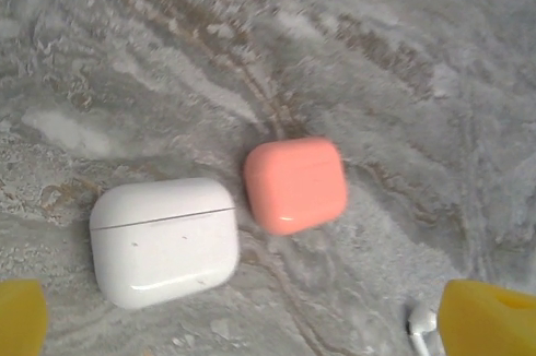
The gripper's remaining advance to be level with the coral rounded-square plastic case at (x=294, y=185) is 103 millimetres.
Laterally, the coral rounded-square plastic case at (x=294, y=185) lies away from the gripper tips by 28 millimetres to the right.
